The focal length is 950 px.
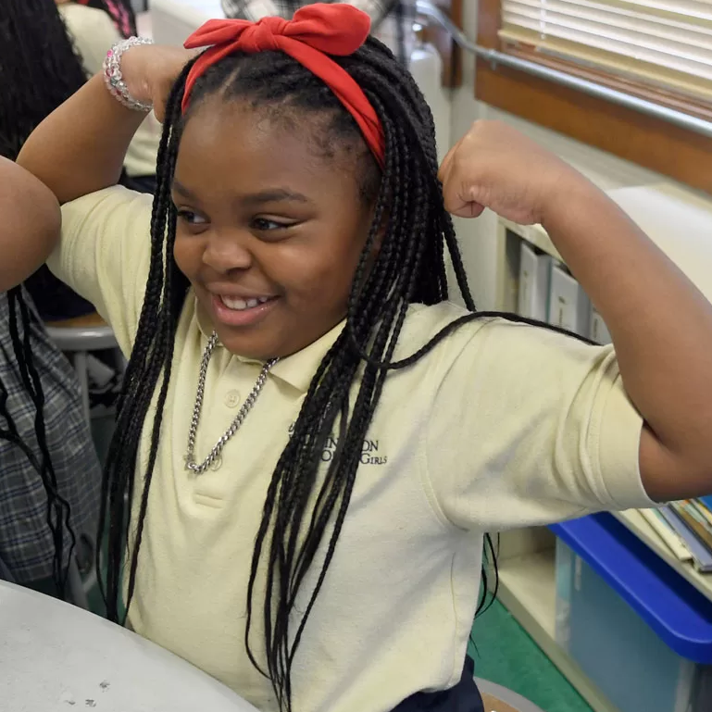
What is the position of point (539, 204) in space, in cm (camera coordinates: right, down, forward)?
(13, -11, 67)

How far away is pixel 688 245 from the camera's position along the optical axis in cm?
119

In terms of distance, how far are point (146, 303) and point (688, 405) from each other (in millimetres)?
487

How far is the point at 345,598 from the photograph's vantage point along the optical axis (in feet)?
2.55

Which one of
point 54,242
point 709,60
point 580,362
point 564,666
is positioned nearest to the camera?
point 580,362

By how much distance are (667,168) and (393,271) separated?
0.80 m

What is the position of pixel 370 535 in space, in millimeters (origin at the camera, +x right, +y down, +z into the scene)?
(12, 143, 755)

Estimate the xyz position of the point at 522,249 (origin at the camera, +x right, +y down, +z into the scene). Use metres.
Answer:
(0.28, -0.18, 1.57)

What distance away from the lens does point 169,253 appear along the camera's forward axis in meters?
0.85

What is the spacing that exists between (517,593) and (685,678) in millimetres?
477

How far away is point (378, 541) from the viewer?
756mm

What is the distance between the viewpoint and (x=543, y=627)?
169 centimetres

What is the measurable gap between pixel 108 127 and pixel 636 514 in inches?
32.5

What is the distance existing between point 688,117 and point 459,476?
84 centimetres

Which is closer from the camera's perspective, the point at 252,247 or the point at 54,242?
the point at 252,247

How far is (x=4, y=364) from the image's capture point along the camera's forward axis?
1446mm

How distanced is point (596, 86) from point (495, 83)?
352 millimetres

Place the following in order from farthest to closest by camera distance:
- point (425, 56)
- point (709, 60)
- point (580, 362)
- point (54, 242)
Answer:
point (425, 56) > point (709, 60) > point (54, 242) > point (580, 362)

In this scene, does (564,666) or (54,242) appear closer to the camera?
(54,242)

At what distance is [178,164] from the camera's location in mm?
741

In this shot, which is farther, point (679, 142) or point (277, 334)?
point (679, 142)

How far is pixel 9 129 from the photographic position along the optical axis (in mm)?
1771

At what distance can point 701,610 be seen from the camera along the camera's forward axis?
1276mm
